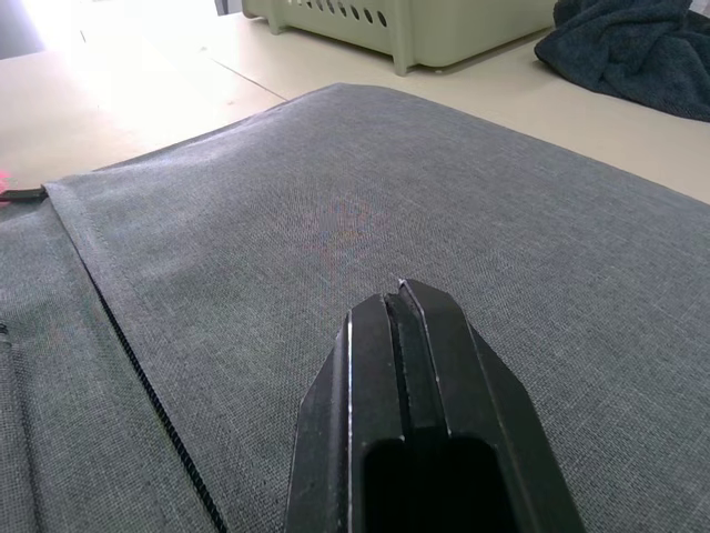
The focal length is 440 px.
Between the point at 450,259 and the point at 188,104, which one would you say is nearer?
the point at 450,259

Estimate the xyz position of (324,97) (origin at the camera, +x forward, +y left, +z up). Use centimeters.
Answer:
(25.0, 1.8, 9.5)

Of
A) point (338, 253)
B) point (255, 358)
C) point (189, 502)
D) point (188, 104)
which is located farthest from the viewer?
point (188, 104)

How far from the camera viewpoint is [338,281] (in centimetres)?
12.8

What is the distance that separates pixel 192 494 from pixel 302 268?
6.7 centimetres

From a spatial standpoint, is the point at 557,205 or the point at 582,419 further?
the point at 557,205

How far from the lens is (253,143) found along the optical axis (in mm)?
207

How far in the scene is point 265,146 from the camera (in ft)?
0.672

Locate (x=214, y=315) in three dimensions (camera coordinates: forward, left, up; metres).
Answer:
(0.119, 0.039, -0.014)

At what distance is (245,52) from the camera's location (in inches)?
18.21

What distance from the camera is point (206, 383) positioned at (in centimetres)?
10.2

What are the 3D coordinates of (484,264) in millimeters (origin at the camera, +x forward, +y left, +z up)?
(131, -38, 0)

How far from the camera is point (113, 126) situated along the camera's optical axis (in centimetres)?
34.1

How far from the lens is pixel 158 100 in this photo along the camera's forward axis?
1.242 feet

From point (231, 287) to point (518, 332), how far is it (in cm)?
8.0

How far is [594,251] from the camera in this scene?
135 millimetres

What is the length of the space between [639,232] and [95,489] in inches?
6.51

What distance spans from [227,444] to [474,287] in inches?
2.97

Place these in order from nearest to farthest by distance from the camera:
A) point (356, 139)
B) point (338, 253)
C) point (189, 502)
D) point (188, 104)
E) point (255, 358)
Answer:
point (189, 502)
point (255, 358)
point (338, 253)
point (356, 139)
point (188, 104)

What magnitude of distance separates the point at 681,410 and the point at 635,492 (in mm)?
23

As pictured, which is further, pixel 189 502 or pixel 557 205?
pixel 557 205

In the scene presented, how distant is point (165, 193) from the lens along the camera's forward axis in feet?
0.585

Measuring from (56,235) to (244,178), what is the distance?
0.077 metres
